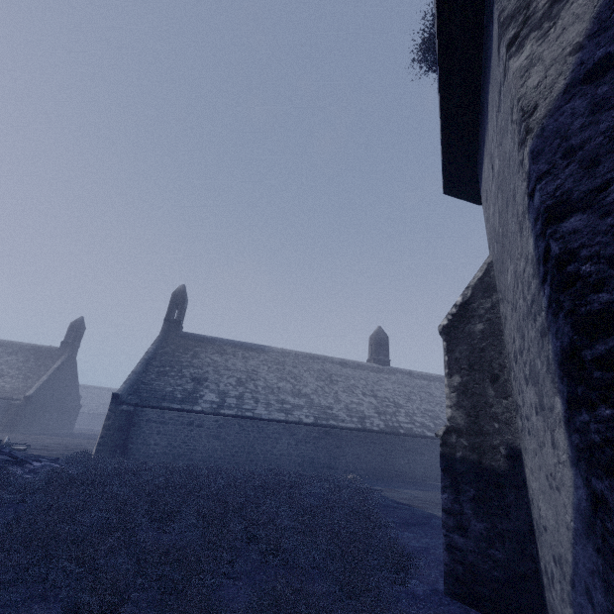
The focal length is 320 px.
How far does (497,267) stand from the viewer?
4985 millimetres

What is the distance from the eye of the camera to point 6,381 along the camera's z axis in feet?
99.8

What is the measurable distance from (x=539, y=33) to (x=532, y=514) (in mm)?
5184

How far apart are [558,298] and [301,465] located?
1953cm

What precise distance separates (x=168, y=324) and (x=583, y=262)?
86.6ft

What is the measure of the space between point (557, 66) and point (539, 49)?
391 millimetres

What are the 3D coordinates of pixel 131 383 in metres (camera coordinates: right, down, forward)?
(-10.41, 4.57, 18.70)

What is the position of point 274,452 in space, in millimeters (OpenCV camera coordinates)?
(-1941, 8751, 18951)

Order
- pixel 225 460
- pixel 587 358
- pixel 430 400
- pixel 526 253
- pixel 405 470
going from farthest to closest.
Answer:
pixel 430 400
pixel 405 470
pixel 225 460
pixel 526 253
pixel 587 358

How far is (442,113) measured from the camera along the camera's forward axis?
208 inches

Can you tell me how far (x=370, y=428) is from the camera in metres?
21.1

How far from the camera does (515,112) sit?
3.11m

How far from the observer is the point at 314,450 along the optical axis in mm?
19637

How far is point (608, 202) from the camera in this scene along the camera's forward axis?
205cm

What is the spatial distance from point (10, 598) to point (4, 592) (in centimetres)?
22

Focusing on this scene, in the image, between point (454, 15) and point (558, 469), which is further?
point (454, 15)

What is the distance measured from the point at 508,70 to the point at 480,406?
14.2ft

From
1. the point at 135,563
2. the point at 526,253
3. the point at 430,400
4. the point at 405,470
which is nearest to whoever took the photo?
the point at 526,253

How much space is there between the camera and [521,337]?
367 cm

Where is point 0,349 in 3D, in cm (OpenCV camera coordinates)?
(-3323, 462, 3428)

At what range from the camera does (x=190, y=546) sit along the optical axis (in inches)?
166

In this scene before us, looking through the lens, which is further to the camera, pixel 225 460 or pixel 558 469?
pixel 225 460

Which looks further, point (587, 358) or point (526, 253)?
point (526, 253)
